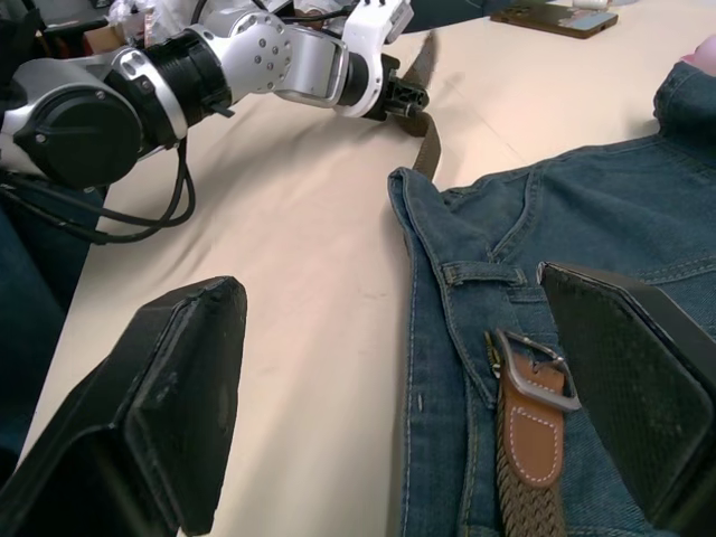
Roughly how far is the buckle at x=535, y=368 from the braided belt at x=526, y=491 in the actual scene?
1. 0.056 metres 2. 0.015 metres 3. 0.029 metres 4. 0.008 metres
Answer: 1. 0.056 metres
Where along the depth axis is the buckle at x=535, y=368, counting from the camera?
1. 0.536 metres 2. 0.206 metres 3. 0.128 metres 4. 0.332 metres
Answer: 2. 0.206 metres
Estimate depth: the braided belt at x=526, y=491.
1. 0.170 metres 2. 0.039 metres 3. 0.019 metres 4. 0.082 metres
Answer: 1. 0.170 metres
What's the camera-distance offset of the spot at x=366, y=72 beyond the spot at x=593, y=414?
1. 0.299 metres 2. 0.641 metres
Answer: 1. 0.299 metres
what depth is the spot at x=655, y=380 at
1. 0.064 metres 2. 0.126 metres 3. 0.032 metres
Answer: 1. 0.064 metres
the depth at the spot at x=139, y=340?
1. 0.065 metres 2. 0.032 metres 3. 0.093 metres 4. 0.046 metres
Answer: 1. 0.065 metres
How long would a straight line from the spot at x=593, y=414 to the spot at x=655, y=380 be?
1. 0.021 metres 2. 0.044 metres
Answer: 1. 0.021 metres
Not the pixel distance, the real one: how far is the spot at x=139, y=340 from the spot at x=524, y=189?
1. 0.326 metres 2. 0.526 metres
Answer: 1. 0.326 metres
